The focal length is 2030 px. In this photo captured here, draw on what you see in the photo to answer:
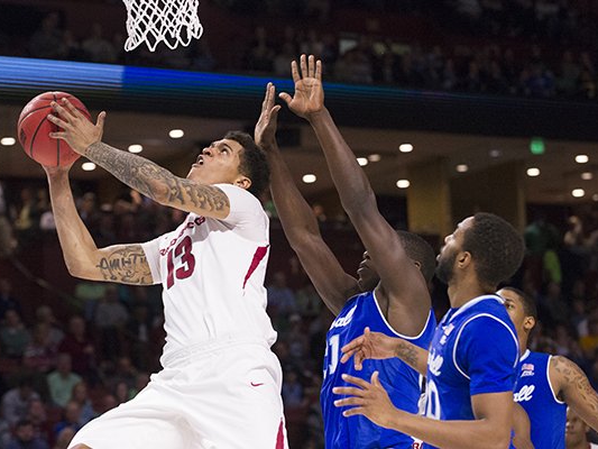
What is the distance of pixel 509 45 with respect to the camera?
98.8 feet

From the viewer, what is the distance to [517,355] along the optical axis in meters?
5.63

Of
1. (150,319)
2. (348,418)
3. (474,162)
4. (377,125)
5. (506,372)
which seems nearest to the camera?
(506,372)

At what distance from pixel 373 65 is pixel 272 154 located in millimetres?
17410

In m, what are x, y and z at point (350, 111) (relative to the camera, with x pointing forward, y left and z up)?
(24.75, -0.63, 1.38)

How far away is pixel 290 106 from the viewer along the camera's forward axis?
7.57m

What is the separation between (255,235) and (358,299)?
75 cm

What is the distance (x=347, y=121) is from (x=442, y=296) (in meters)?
2.59

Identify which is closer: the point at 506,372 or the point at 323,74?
the point at 506,372

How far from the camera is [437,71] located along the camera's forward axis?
26.7 m

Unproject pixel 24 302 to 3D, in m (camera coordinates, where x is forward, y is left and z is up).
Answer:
(21.25, 2.88, -0.82)

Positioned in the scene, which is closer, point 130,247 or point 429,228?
point 130,247

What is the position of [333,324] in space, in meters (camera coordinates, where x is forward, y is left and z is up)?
(7.95, -0.14, -0.39)

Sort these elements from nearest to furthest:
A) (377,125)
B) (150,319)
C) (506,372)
1. (506,372)
2. (150,319)
3. (377,125)

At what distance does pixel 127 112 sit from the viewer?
74.5 feet

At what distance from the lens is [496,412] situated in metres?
5.44

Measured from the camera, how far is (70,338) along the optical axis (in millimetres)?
19602

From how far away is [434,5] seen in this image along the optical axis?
30.0 meters

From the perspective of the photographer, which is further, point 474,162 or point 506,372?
point 474,162

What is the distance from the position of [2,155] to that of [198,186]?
17768mm

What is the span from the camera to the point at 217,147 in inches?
311

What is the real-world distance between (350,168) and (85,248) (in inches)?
43.7

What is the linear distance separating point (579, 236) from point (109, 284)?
30.3 feet
